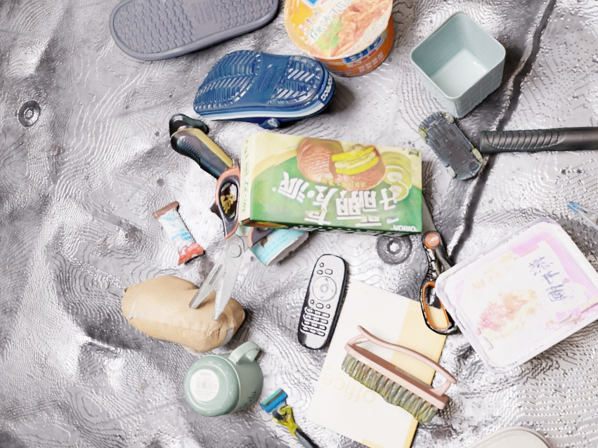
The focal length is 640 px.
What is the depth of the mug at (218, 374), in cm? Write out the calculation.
Opposite edges: (184, 379), (263, 379)
Real size ≈ 11.0 cm
Size in the image = 263 - 184 = 79 px
Depth = focal length * real size / size in the image = 640 * 11.0 / 79 = 89.1 cm
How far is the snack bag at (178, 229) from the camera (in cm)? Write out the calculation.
Opposite edges: (164, 206), (192, 259)
Real size ≈ 9.3 cm
Size in the image = sqrt((192 - 164)^2 + (259 - 206)^2) = 60 px
Depth = focal length * real size / size in the image = 640 * 9.3 / 60 = 99.2 cm
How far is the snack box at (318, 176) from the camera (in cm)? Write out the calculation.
Opposite edges: (240, 177), (422, 188)
Real size ≈ 24.0 cm
Size in the image = sqrt((422 - 240)^2 + (188 - 177)^2) = 182 px
Depth = focal length * real size / size in the image = 640 * 24.0 / 182 = 84.4 cm
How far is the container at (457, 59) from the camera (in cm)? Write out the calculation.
Opposite edges: (431, 94), (496, 38)
Real size ≈ 11.3 cm
Size in the image = sqrt((496 - 431)^2 + (94 - 38)^2) = 86 px
Depth = focal length * real size / size in the image = 640 * 11.3 / 86 = 84.1 cm
